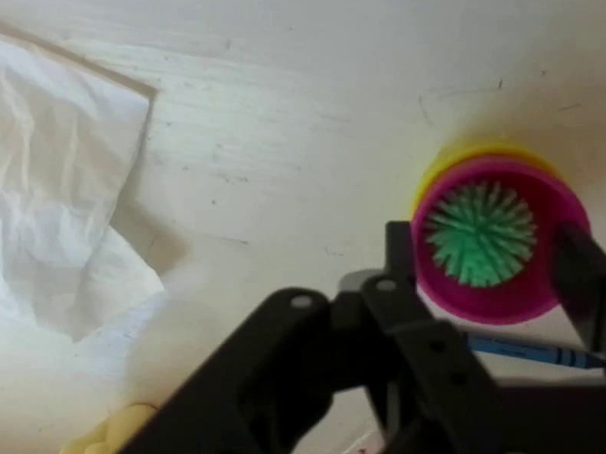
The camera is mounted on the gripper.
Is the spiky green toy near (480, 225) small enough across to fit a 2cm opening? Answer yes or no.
no
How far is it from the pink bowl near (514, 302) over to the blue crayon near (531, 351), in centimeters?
7.7cm
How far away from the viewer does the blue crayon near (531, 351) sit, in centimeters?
26.2cm
